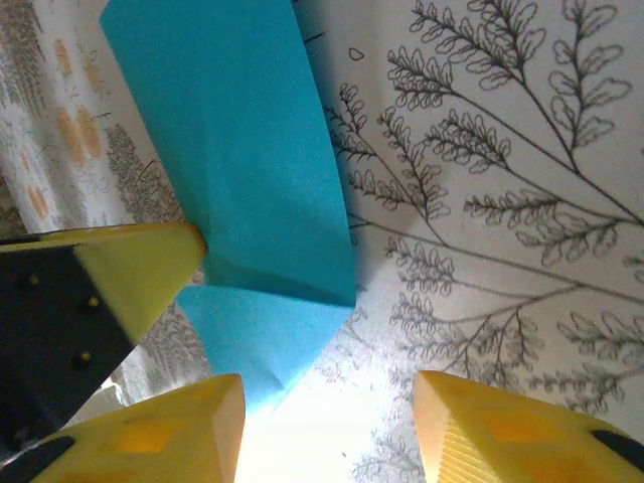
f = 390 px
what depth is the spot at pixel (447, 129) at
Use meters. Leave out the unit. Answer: 0.079
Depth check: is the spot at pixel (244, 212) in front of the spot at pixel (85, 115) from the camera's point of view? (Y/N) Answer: Y
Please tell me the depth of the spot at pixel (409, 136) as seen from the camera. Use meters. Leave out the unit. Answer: 0.085
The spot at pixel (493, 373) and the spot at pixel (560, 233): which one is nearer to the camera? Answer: spot at pixel (560, 233)
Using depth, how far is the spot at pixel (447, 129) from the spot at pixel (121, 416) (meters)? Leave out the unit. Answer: 0.082
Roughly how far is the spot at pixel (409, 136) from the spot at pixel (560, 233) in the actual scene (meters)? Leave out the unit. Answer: 0.036
